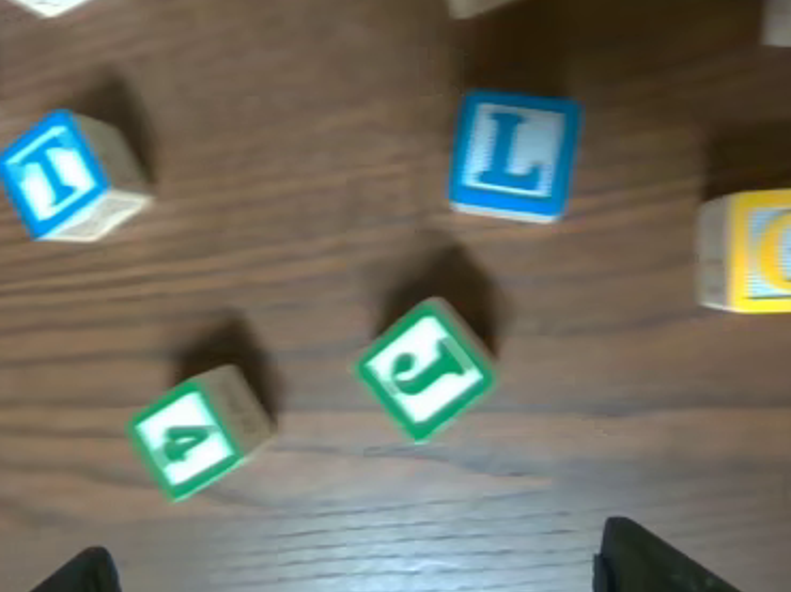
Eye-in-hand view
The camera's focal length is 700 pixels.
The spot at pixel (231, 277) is 0 mm above the table.
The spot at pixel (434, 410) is 30 mm above the table.
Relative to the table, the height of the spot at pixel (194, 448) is 30 mm.
